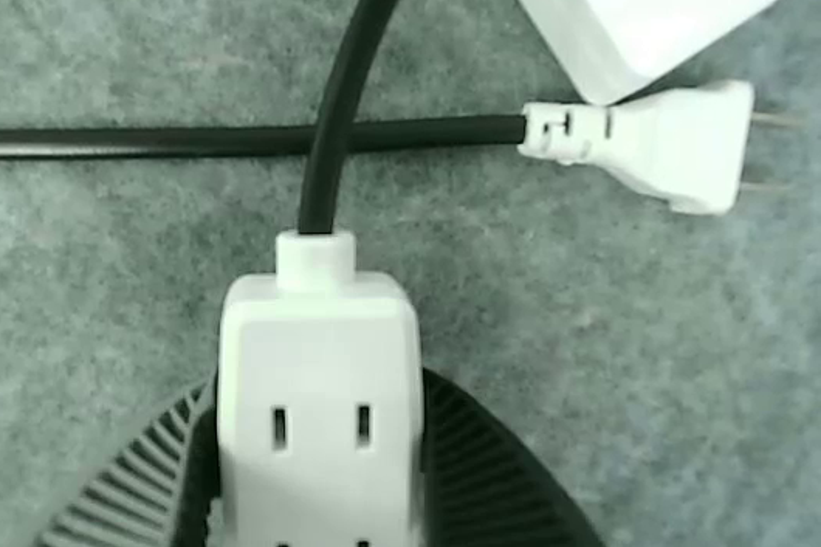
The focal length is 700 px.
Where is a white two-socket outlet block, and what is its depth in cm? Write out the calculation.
Pixel: (319, 364)
Opposite edges: (217, 419), (422, 419)
Size in pixels = 422 − 217 = 205 px
Actual size ≈ 3.0 cm
Depth = focal length × actual size ÷ size in pixels = 700 × 3.0 ÷ 205 = 10.2 cm
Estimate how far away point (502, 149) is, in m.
0.131
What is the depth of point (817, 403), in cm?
14.6
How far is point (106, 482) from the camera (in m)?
0.092
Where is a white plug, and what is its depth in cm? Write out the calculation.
Pixel: (671, 144)
Opposite edges: (519, 147), (745, 147)
Size in pixels = 745 − 519 = 226 px
Actual size ≈ 3.9 cm
Depth = focal length × actual size ÷ size in pixels = 700 × 3.9 ÷ 226 = 12.1 cm
